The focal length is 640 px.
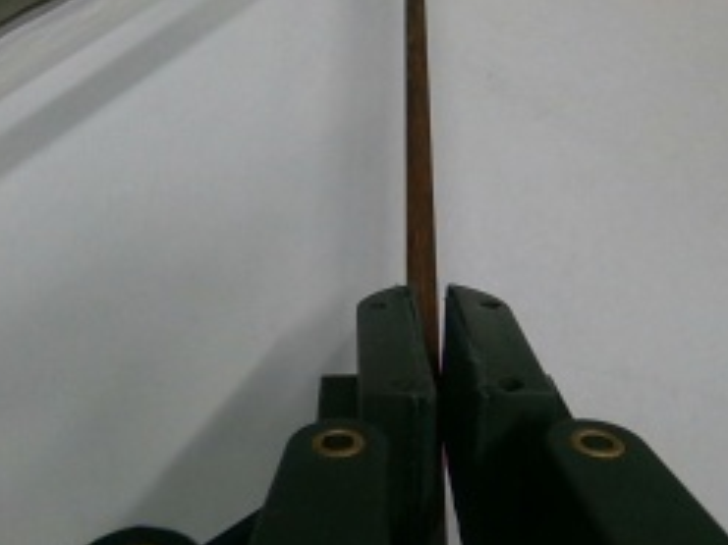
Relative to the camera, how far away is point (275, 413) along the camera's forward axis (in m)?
0.124

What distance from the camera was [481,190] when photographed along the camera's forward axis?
0.524 ft

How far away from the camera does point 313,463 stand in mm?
66

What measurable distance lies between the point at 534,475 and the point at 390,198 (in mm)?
92

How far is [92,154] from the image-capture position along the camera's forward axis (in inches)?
5.75

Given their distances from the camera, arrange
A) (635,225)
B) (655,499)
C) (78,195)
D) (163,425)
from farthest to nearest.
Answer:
1. (635,225)
2. (78,195)
3. (163,425)
4. (655,499)

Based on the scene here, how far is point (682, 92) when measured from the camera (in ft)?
0.624

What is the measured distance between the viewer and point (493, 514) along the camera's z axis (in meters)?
0.076

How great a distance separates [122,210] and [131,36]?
0.053 m

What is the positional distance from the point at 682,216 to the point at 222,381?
0.407ft

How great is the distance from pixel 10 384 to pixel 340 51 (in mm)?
115

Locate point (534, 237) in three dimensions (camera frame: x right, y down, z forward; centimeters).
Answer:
(4.2, -0.8, 15.5)

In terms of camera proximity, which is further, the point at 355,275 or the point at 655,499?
the point at 355,275

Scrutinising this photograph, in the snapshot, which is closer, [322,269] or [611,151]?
[322,269]

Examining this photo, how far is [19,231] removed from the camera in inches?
5.28

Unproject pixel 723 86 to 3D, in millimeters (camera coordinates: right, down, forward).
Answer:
(110, -56, 195)

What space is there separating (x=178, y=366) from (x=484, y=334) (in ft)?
0.216

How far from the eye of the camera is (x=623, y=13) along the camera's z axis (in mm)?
204

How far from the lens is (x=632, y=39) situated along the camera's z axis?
198 millimetres

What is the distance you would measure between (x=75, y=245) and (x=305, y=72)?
2.89 inches

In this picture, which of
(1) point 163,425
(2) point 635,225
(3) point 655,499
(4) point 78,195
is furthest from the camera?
(2) point 635,225

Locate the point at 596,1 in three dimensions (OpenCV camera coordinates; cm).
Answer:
(7.4, -8.5, 20.4)

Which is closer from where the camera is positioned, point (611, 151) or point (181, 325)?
point (181, 325)
